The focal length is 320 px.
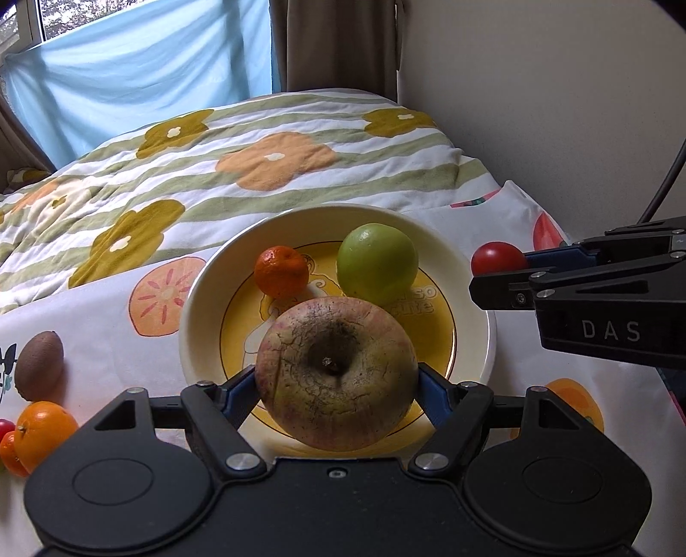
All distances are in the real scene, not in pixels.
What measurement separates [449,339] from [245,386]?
14.0 centimetres

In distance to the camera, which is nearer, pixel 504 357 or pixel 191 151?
pixel 504 357

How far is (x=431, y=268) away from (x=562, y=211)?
2.192 ft

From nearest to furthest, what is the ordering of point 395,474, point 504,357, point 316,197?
point 395,474
point 504,357
point 316,197

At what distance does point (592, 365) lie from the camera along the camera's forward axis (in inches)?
7.26

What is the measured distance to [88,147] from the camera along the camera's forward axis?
1.04m

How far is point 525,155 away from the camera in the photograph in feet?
2.28

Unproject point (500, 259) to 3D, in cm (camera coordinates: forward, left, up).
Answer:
(15.0, -8.4, 1.9)

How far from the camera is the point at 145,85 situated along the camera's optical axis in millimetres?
971

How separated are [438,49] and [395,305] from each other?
1.09 meters

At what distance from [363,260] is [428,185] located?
1.654 feet

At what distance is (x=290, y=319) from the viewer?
0.13 metres

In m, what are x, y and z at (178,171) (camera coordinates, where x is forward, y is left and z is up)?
(0.704, 0.409, 0.324)

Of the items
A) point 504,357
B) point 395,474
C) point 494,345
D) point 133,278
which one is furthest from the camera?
point 133,278

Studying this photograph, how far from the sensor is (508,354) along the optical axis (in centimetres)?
20.3

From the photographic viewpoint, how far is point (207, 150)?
76.5cm

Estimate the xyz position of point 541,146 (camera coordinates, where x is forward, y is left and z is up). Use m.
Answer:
(0.626, -0.518, 0.385)

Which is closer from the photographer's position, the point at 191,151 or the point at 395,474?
the point at 395,474

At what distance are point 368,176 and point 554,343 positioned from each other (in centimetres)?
63.0

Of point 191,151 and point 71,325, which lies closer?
point 71,325

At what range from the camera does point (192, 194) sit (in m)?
0.63

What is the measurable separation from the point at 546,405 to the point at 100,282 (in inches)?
13.84

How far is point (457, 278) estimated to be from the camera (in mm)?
216
